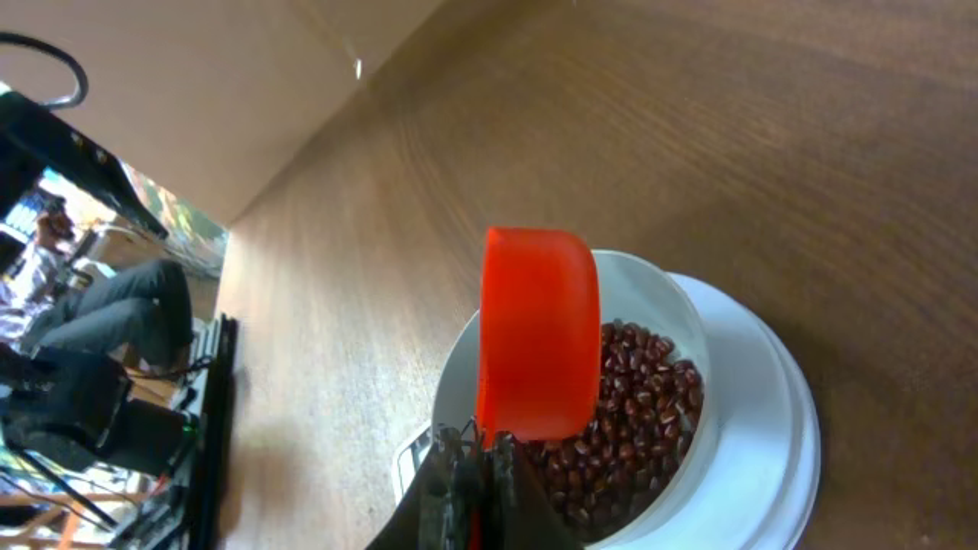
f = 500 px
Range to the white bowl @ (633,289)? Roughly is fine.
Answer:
210 mm
